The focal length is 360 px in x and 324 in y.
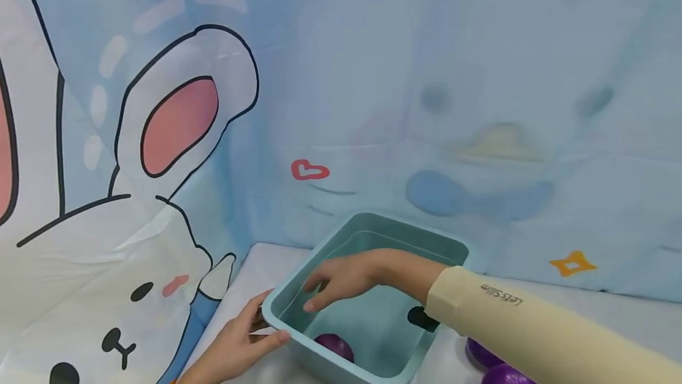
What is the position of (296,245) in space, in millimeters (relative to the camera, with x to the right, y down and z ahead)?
(-115, 154, 908)

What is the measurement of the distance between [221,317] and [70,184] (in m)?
0.470

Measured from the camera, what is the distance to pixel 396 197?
2.249 feet

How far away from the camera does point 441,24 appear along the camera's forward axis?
476mm

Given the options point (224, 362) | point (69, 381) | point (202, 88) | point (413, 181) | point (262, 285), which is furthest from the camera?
point (262, 285)

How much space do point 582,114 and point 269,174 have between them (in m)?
0.467

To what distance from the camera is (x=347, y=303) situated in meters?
0.730

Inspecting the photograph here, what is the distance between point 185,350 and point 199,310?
8.4 cm

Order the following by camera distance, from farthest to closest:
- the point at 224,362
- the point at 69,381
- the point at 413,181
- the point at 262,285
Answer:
the point at 262,285 > the point at 413,181 > the point at 224,362 > the point at 69,381

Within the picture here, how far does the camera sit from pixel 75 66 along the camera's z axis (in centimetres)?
33.4

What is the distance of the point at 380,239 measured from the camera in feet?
2.300

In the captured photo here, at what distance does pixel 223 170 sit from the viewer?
2.090 ft

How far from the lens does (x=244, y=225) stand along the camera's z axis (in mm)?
788

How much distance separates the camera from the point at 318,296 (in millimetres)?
481

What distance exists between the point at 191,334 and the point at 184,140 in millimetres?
401

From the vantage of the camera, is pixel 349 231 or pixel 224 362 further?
pixel 349 231

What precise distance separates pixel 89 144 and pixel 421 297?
0.414 metres

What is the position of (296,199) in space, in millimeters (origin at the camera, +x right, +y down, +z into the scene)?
(-92, 17, 735)

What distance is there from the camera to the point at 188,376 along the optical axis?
0.417 m

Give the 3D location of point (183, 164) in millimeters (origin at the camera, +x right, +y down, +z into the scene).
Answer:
(-236, -47, 510)

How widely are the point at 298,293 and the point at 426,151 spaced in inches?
12.99

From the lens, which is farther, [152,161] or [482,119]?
[482,119]

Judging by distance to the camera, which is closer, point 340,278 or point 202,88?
point 340,278
